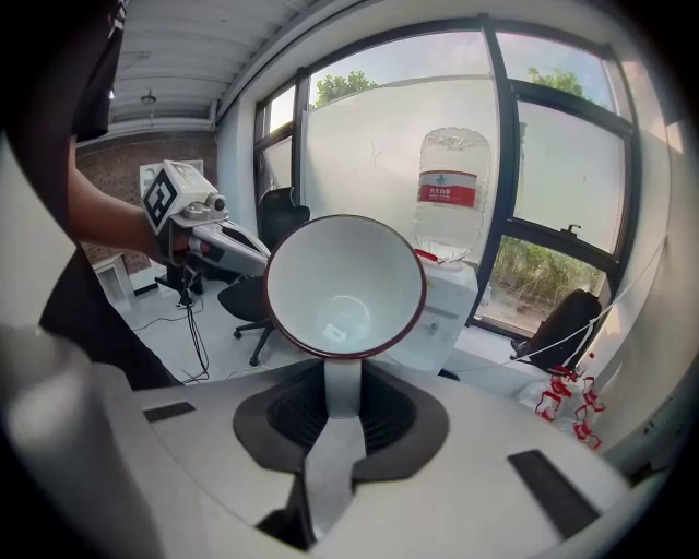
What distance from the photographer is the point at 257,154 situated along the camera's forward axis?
73.47 inches

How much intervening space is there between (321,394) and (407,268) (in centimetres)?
9.7

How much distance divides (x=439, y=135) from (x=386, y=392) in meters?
0.657

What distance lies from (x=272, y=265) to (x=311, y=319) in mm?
39

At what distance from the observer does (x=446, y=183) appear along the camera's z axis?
0.416 m

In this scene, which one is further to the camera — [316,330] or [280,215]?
[280,215]

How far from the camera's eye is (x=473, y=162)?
0.358 metres

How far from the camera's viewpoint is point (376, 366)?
0.090 m

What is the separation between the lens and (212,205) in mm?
177

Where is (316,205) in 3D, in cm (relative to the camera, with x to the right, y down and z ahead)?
(-33.5, -73.2, 159.5)

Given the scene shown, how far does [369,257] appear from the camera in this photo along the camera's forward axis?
0.105 m

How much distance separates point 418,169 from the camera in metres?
0.945

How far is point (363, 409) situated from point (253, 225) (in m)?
2.746

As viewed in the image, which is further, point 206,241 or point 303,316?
point 206,241

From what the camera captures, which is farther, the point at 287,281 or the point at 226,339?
the point at 226,339

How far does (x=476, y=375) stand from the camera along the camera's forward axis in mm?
743

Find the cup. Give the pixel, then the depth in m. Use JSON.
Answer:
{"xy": [345, 287], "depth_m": 0.106}

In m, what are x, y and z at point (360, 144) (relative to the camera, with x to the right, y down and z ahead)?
(0.096, -1.060, 1.109)
